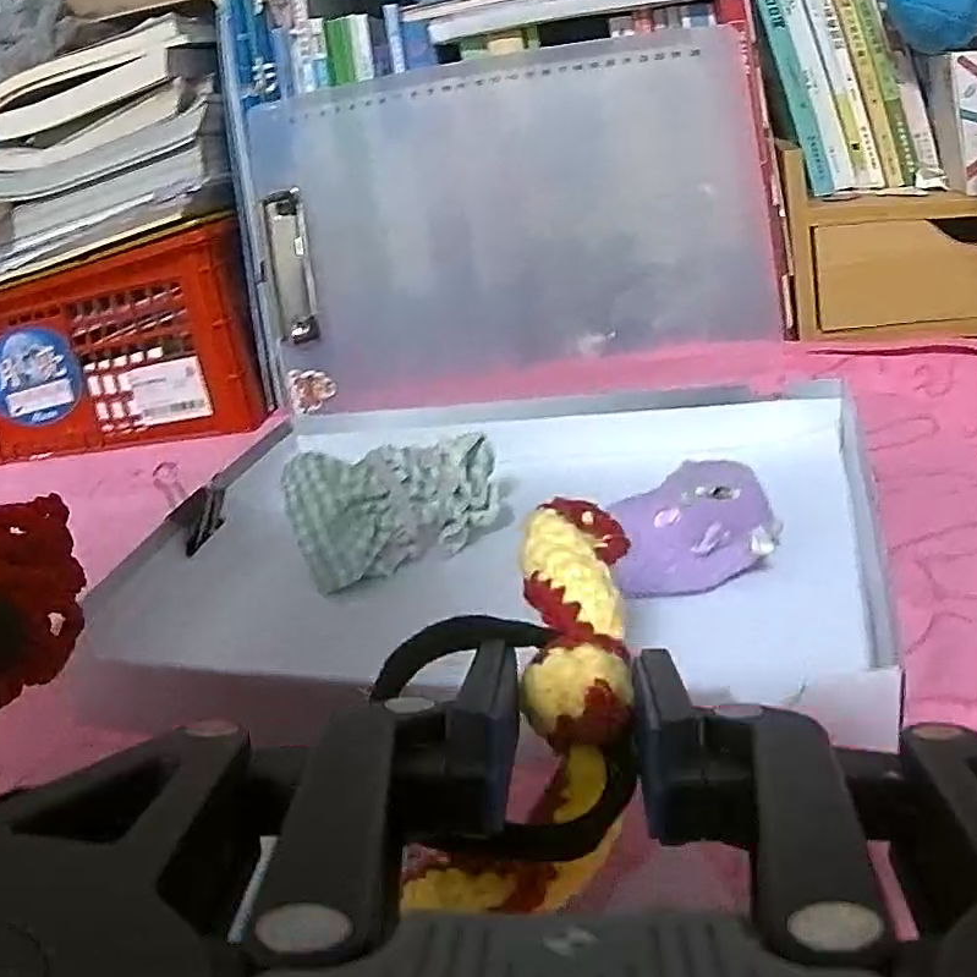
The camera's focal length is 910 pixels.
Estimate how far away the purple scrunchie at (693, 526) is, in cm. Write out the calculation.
True size: about 4.5 cm
Opposite edges: (663, 480), (717, 589)
Apparent size = sqrt((717 - 663)^2 + (589 - 480)^2) = 122 px
Depth = focal length * true size / apparent size = 910 * 4.5 / 122 = 33.6 cm
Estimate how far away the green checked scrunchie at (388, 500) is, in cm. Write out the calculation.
True size: about 9.0 cm
Opposite edges: (292, 530), (494, 469)
Apparent size = sqrt((494 - 292)^2 + (530 - 469)^2) = 211 px
Depth = focal length * true size / apparent size = 910 * 9.0 / 211 = 38.8 cm
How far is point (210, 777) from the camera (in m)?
0.08
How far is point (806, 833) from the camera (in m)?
0.07
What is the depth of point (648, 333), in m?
0.57
